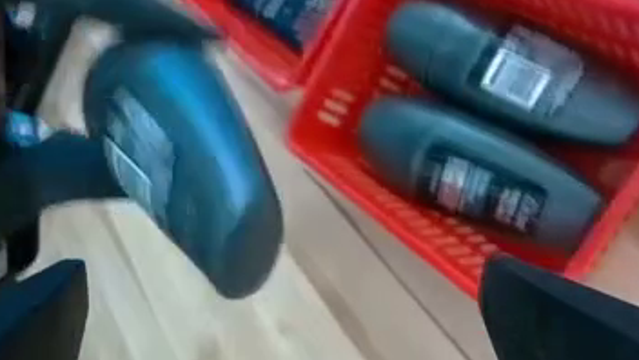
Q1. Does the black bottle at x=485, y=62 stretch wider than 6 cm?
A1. no

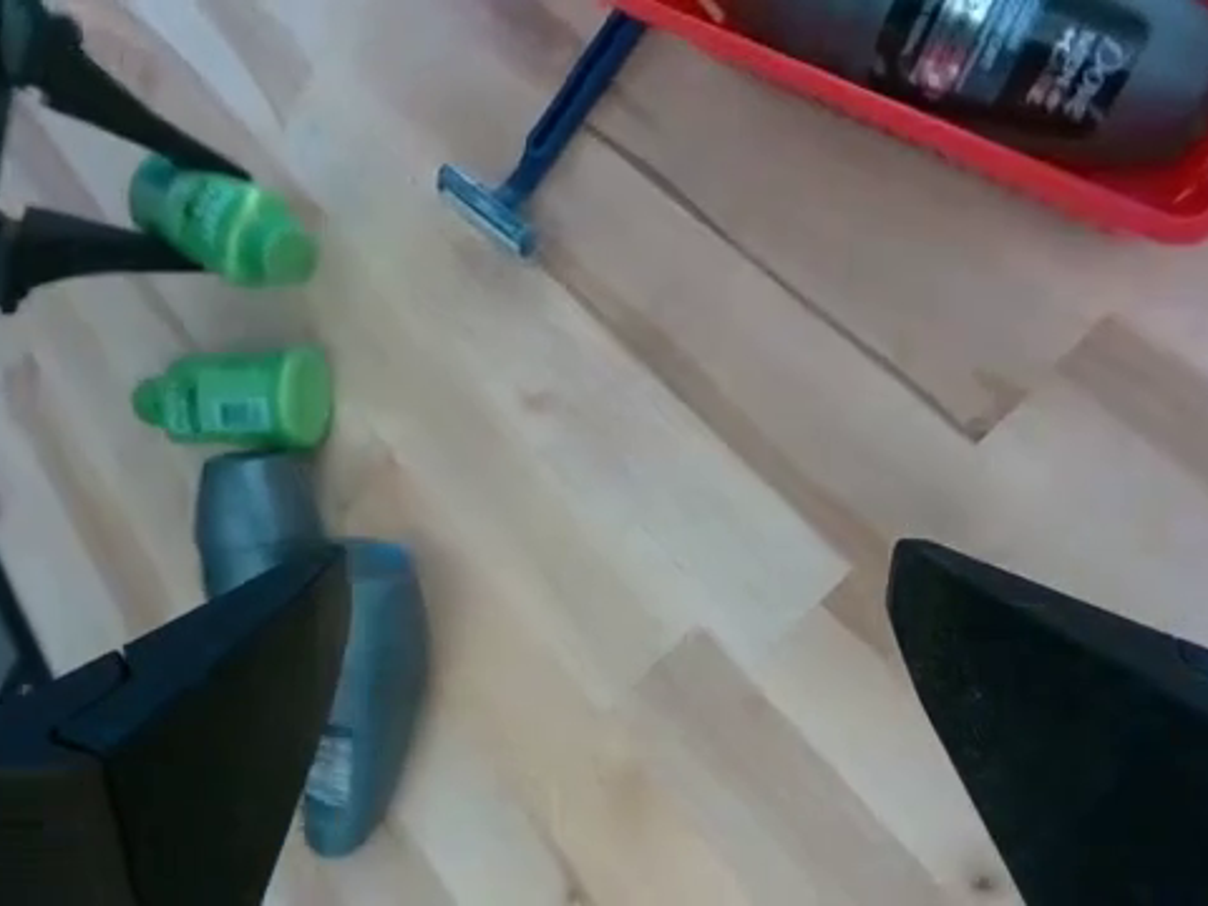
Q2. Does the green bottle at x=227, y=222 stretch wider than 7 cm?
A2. no

